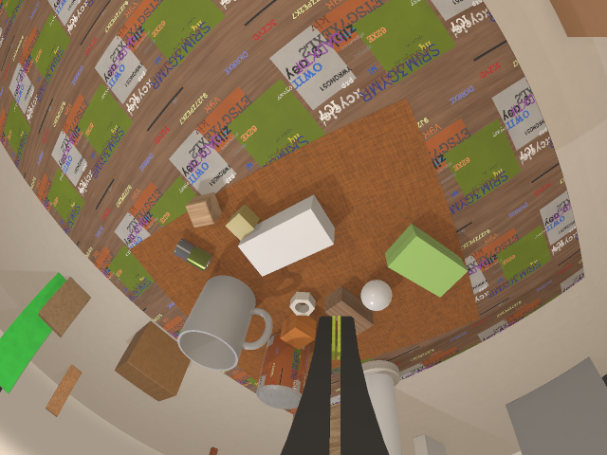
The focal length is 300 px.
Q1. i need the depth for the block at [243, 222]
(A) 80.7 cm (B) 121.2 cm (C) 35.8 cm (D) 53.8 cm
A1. (C) 35.8 cm

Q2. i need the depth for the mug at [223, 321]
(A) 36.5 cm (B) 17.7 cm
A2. (A) 36.5 cm

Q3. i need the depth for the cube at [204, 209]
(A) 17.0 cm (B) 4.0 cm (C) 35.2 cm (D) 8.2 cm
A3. (C) 35.2 cm

